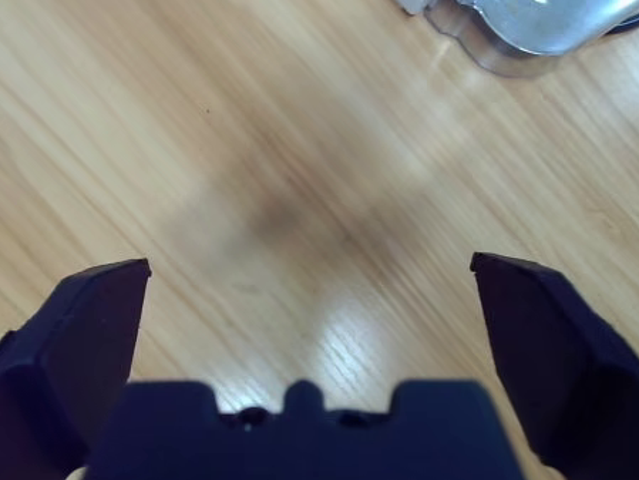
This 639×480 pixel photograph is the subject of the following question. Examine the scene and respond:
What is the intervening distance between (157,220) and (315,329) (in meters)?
0.097

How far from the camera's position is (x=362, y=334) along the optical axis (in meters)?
0.215

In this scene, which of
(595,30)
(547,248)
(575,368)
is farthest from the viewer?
(547,248)

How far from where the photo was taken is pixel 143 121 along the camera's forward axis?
8.39 inches

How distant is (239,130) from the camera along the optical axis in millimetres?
216

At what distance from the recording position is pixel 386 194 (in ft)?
0.721

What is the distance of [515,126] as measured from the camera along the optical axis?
226mm

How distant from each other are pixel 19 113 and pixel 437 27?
21.2 centimetres

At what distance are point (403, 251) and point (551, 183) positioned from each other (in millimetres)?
84

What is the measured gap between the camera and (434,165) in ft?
0.729

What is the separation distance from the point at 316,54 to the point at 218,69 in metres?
0.049

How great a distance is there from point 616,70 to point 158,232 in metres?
0.248

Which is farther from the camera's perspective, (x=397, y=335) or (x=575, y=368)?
(x=397, y=335)

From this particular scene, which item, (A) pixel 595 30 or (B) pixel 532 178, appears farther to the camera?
(B) pixel 532 178

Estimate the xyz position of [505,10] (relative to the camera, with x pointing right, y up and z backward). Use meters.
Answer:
(0.078, 0.096, -0.190)

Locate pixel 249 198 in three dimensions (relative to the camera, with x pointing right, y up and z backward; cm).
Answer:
(-3.5, 2.1, -21.5)

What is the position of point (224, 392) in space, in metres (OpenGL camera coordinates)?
(-0.049, -0.078, -0.209)

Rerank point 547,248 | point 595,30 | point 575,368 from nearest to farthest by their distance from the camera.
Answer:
point 575,368, point 595,30, point 547,248

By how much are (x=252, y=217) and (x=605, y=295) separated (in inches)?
7.37

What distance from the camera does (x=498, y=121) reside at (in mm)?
225

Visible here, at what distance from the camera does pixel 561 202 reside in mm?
225

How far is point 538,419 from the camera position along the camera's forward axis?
8.6cm
